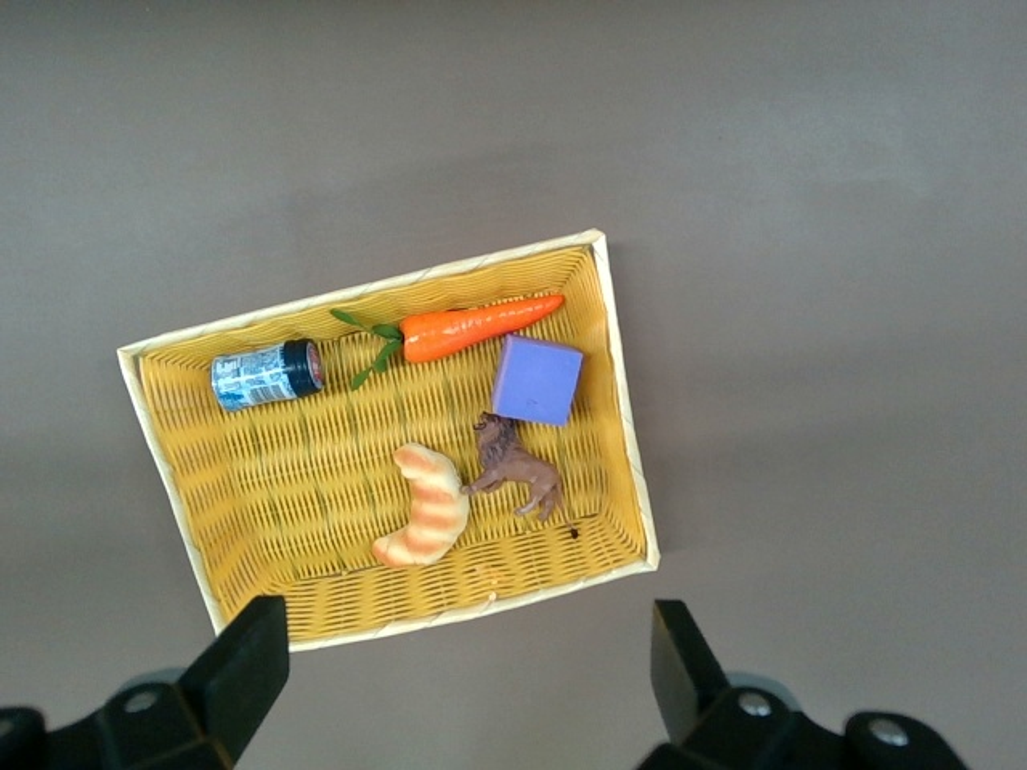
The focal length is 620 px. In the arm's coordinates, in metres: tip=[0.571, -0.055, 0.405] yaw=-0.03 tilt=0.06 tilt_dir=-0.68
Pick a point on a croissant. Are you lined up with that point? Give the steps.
Croissant: pixel (440, 506)
Spot straight below the gripper: (479, 386)
Error right in the picture ~ -0.036 m
Error up in the picture ~ -0.102 m
Picture right, in the arm's axes = (cos(yaw), sin(yaw)) = (cos(-0.03), sin(-0.03)) = (1.000, -0.030)
Picture up, in the arm's axes = (-sin(yaw), cos(yaw)) = (0.030, 1.000)
Move = error right * picture right + error up * picture up = -0.036 * (1.000, -0.030) + (-0.102) * (0.030, 1.000) = (-0.039, -0.101) m
Target = tip + move = (0.571, -0.055) + (-0.039, -0.101) = (0.532, -0.156) m
Distance to move = sqrt((-0.039)**2 + (-0.101)**2) = 0.108 m
Lined up (within 0.02 m)? 0.108 >= 0.02, so no
